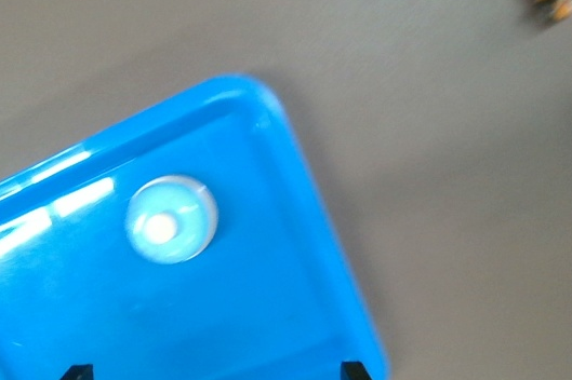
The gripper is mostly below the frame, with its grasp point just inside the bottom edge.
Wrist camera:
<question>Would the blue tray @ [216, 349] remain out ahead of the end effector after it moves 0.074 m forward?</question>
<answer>yes</answer>
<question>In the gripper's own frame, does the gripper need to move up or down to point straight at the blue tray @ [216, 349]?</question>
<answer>down</answer>
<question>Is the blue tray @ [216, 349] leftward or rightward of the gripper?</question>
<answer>left</answer>
